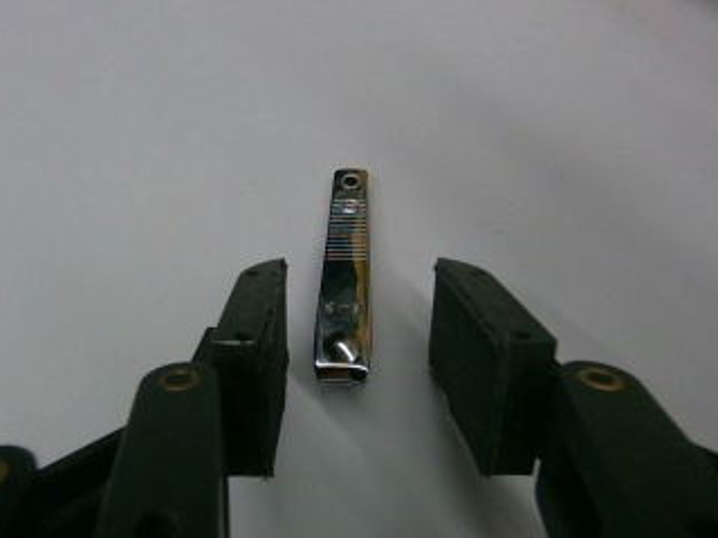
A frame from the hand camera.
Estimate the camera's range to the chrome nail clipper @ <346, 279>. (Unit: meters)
0.112 m
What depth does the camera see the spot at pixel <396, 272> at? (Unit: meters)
0.121 m
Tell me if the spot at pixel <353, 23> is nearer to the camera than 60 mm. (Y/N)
N
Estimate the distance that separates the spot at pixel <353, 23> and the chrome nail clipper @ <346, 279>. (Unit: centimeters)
9.2 cm
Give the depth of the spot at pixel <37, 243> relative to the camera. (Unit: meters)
0.126 m
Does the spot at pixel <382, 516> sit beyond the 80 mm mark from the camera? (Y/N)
Y
